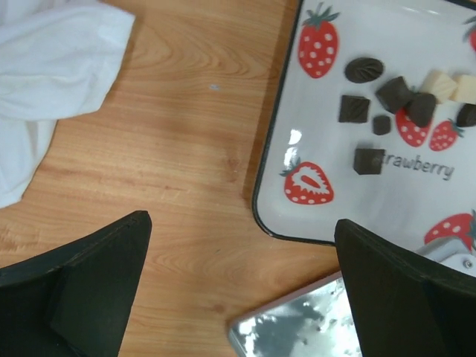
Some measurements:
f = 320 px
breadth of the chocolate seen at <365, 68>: 0.022m
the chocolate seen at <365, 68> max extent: 0.035m
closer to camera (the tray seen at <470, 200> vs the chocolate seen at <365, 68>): the chocolate
